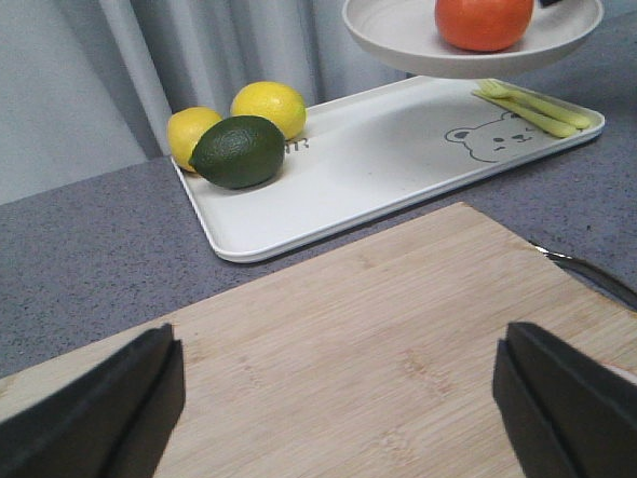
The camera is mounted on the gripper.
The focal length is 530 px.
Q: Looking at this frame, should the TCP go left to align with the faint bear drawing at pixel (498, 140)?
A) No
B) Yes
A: A
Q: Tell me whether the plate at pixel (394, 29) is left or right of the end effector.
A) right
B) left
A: A
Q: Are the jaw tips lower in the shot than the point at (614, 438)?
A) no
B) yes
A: A
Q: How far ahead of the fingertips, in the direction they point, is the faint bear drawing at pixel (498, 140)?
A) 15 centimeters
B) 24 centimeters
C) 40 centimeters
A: C
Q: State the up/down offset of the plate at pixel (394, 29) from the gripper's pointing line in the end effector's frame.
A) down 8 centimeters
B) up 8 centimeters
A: B
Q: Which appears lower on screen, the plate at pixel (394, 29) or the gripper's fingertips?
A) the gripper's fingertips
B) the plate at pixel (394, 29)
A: A
